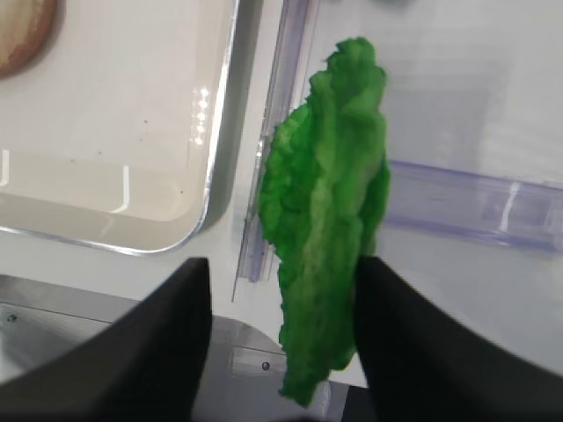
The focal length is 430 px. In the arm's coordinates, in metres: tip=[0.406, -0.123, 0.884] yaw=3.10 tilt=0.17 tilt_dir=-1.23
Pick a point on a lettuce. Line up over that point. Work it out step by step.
Lettuce: at (325, 184)
Where the gripper would land: (282, 285)
Offset right in the image ≈ 0.012 m
Offset up in the image ≈ 0.032 m
Image right, in the arm's axes = (cos(yaw), sin(yaw)) = (cos(3.10), sin(3.10)) = (-0.999, 0.042)
Image up, in the arm's axes = (-sin(yaw), cos(yaw)) = (-0.042, -0.999)
Move = offset right × image right + offset up × image up = 0.012 × (-0.999, 0.042) + 0.032 × (-0.042, -0.999) = (-0.013, -0.031) m
Goal = tip + move = (0.406, -0.123) + (-0.013, -0.031) = (0.393, -0.154) m
Distance to move = √((-0.013)² + (-0.031)²) = 0.034 m
Lined up before moving (within 0.02 m)? 0.034 ≥ 0.02, so no
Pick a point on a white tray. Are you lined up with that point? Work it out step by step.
White tray: at (110, 120)
Where the gripper would land: (282, 285)
Offset right in the image ≈ -0.095 m
Offset up in the image ≈ 0.040 m
Image right, in the arm's axes = (cos(yaw), sin(yaw)) = (cos(3.10), sin(3.10)) = (-0.999, 0.042)
Image up, in the arm's axes = (-sin(yaw), cos(yaw)) = (-0.042, -0.999)
Move = offset right × image right + offset up × image up = -0.095 × (-0.999, 0.042) + 0.040 × (-0.042, -0.999) = (0.093, -0.044) m
Goal = tip + move = (0.406, -0.123) + (0.093, -0.044) = (0.499, -0.167) m
Distance to move = √(0.093² + (-0.044)²) = 0.103 m
Lined up (within 0.02 m)? 0.103 ≥ 0.02, so no
